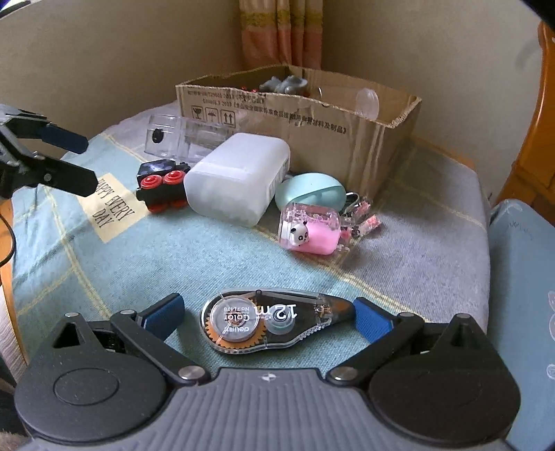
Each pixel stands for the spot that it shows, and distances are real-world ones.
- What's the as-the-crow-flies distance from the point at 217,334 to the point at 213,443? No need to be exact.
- 10 centimeters
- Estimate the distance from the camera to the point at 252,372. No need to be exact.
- 6 centimeters
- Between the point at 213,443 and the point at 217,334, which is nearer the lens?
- the point at 213,443
